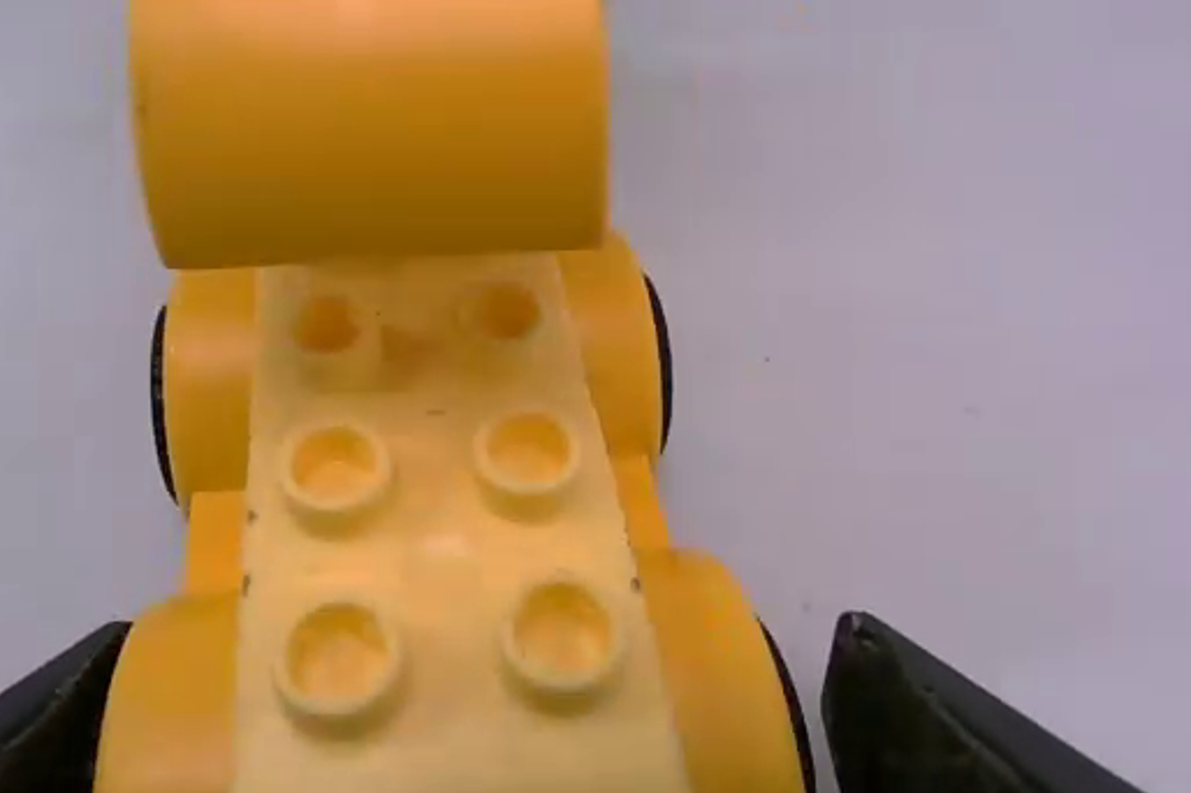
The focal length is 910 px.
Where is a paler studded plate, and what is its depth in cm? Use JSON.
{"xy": [448, 768], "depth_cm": 5.7}
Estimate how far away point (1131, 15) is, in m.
0.221
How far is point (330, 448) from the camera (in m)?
0.071
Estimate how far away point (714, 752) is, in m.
0.061
